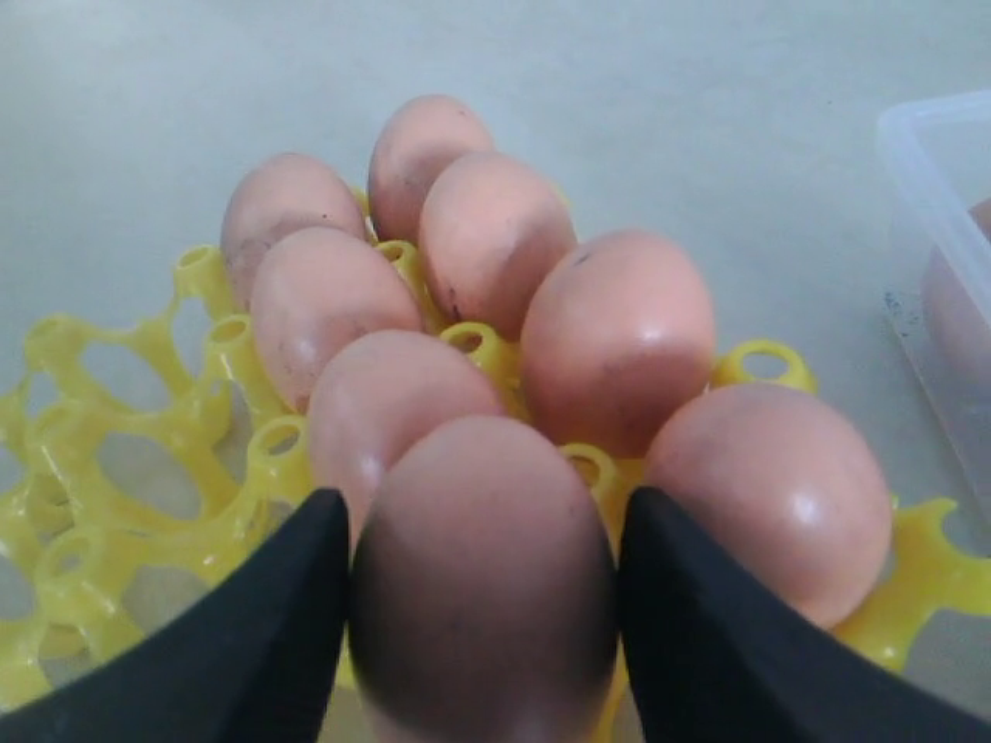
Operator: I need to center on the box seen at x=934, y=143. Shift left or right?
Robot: Right.
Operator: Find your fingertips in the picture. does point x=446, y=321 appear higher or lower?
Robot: Higher.
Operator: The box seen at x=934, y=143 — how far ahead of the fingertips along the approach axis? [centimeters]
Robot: 11.8 cm.
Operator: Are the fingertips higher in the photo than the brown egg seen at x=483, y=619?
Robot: Yes.
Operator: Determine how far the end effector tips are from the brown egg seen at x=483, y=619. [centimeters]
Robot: 2.5 cm.
